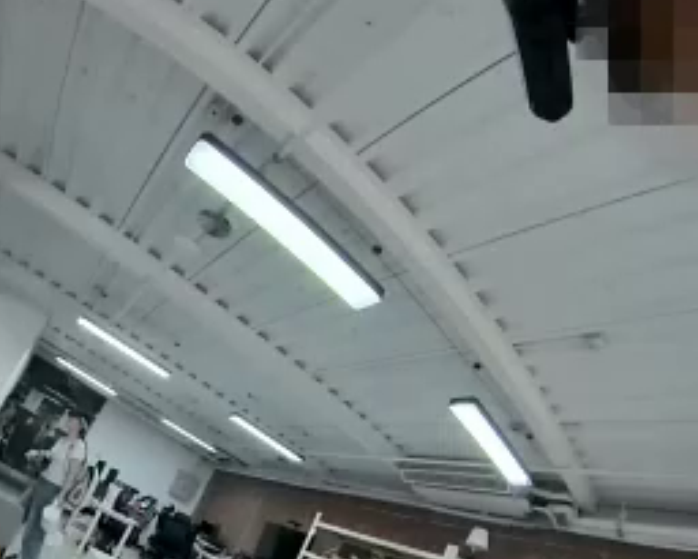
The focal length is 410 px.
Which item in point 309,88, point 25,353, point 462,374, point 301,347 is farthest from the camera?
point 25,353

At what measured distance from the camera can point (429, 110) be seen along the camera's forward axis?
1879 millimetres

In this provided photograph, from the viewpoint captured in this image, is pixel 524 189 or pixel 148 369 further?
pixel 148 369

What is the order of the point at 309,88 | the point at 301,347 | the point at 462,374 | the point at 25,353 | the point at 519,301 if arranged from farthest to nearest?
the point at 25,353 → the point at 301,347 → the point at 462,374 → the point at 519,301 → the point at 309,88

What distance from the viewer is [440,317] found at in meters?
2.860

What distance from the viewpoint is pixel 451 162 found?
203.5 cm

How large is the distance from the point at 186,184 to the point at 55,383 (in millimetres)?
3573

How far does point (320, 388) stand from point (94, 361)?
2930 mm

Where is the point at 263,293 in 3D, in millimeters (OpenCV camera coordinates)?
(-660, 94, 3284)

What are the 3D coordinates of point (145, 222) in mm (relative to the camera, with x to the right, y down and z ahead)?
(-1481, -504, 2952)

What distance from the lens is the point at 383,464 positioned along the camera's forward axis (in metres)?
4.609

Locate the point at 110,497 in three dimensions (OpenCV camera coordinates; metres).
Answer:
(-2.596, 2.430, 3.654)

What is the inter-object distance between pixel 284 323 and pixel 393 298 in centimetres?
106.8

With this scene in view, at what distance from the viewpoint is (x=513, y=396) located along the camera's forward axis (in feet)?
9.268

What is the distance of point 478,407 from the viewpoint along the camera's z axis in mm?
2734

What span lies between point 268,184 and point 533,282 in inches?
57.77

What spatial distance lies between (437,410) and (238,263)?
85.48 inches

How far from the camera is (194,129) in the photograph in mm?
2222

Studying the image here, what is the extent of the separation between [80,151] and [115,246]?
0.854m

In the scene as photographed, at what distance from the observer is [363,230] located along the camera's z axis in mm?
2514

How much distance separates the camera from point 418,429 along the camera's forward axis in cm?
415.4

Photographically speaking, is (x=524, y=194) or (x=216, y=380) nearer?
(x=524, y=194)

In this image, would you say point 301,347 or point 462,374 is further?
point 301,347
